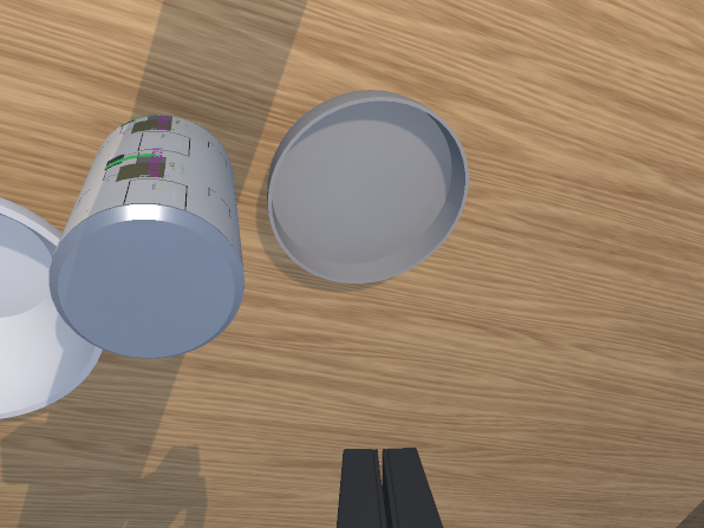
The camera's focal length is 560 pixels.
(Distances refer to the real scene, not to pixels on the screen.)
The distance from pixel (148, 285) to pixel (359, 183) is 6.1 inches.
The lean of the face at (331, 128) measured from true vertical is 90 degrees.
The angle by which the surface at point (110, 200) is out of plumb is 0 degrees.
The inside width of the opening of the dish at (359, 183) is 4.4 inches.
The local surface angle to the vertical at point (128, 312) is 90 degrees.
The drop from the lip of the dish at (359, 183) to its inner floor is 0.7 inches.
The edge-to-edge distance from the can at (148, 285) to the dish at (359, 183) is 0.7 inches.
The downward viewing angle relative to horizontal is 54 degrees.
